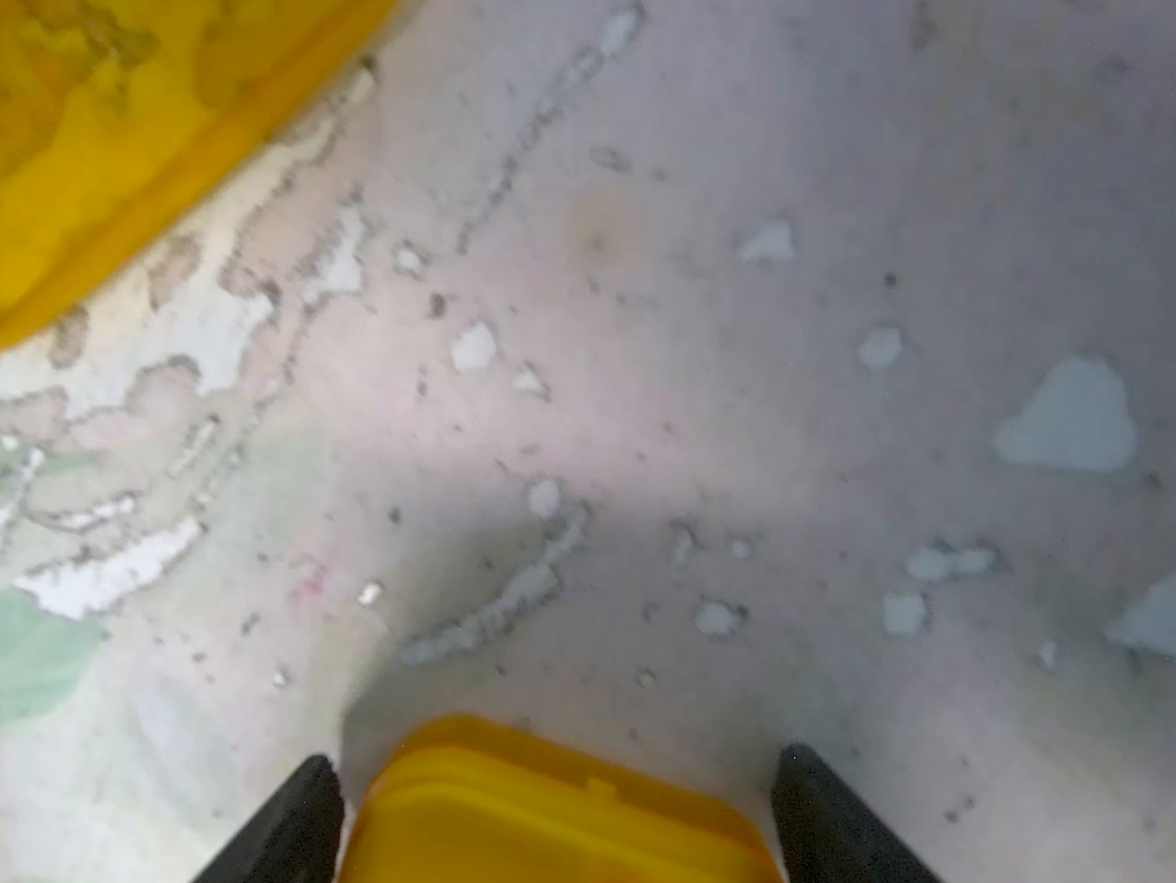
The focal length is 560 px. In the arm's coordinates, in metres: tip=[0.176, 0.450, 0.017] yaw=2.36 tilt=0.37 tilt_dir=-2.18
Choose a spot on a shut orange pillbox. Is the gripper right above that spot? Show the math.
Shut orange pillbox: pixel (560, 852)
Going straight down, the gripper lands at: (546, 772)
Error right in the image ≈ 0.004 m
Error up in the image ≈ -0.004 m
Image right, in the arm's axes = (cos(yaw), sin(yaw)) = (cos(2.36), sin(2.36)) = (-0.710, 0.704)
Image up, in the arm's axes = (-sin(yaw), cos(yaw)) = (-0.704, -0.710)
Move = error right * image right + error up * image up = 0.004 * (-0.710, 0.704) + (-0.004) * (-0.704, -0.710) = (0.000, 0.006) m
New position = tip + move = (0.176, 0.450) + (0.000, 0.006) = (0.176, 0.456) m
Distance to move = sqrt(0.000^2 + 0.006^2) = 0.006 m
Lined up (within 0.02 m)? 0.006 < 0.02, so yes
